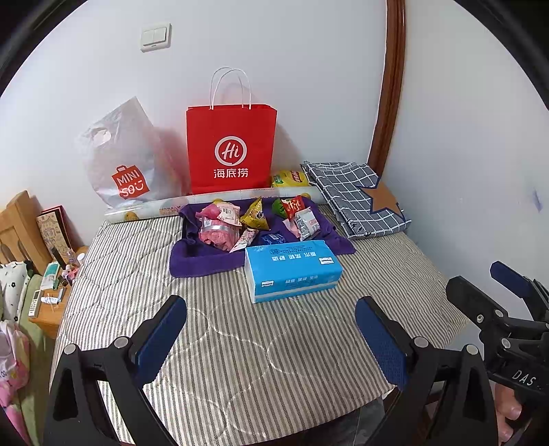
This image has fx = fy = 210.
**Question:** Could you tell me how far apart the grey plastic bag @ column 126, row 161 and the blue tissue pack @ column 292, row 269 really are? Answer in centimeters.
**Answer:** 46.0

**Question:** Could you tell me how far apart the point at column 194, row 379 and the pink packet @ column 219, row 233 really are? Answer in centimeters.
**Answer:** 27.2

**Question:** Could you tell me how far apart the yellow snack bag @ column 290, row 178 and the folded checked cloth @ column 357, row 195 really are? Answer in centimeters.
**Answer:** 22.0

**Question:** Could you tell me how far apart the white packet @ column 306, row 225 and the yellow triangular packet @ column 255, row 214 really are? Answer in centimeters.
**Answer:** 11.5

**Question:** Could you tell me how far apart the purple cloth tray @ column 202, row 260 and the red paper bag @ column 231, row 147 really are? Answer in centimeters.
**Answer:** 31.3

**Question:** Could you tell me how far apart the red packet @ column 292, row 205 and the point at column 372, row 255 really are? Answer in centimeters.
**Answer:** 23.0

